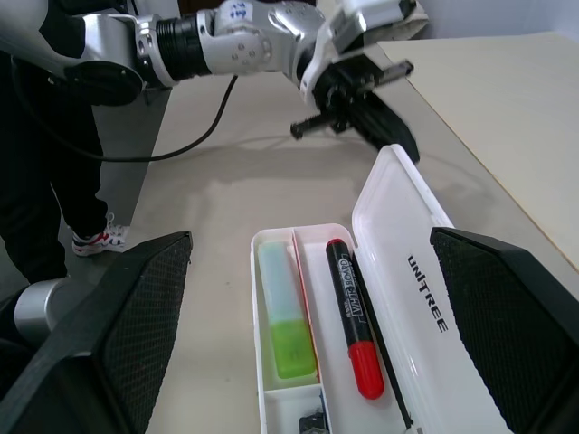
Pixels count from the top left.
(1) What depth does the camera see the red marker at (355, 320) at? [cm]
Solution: 25.2 centimeters
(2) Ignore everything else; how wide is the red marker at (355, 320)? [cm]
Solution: 1.7 centimeters
